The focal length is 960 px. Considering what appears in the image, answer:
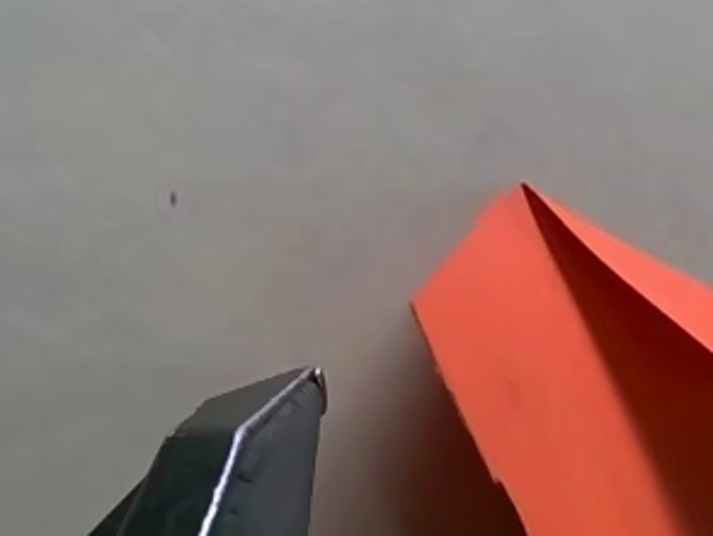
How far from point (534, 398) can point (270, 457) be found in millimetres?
55

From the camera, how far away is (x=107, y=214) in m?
0.118

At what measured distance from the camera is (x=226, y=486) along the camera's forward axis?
0.245 ft

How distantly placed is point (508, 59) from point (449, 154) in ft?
0.102

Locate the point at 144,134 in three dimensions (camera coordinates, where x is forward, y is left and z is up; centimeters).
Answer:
(12.4, 2.6, 1.6)

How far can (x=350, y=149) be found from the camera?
146 millimetres

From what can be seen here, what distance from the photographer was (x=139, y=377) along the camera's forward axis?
0.370ft

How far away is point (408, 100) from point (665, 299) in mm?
53

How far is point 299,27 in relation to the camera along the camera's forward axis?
148 mm

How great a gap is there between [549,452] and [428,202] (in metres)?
0.046

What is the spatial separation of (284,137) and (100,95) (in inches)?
1.03

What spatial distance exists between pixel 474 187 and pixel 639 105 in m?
0.064

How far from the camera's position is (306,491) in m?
0.095

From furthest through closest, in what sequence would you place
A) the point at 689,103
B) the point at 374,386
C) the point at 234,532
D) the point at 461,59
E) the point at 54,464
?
the point at 689,103, the point at 461,59, the point at 374,386, the point at 54,464, the point at 234,532

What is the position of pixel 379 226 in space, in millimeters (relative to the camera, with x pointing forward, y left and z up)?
(143, -4, 6)

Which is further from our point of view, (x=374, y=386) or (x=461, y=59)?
(x=461, y=59)

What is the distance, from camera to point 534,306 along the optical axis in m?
0.138

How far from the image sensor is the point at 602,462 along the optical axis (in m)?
0.133

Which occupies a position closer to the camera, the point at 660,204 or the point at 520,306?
the point at 520,306

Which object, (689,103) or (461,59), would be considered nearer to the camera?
(461,59)

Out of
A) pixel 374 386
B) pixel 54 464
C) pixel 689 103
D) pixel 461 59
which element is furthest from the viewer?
pixel 689 103

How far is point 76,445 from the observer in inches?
4.17

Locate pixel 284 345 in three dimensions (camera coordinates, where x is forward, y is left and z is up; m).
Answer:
(0.125, 0.009, -0.010)
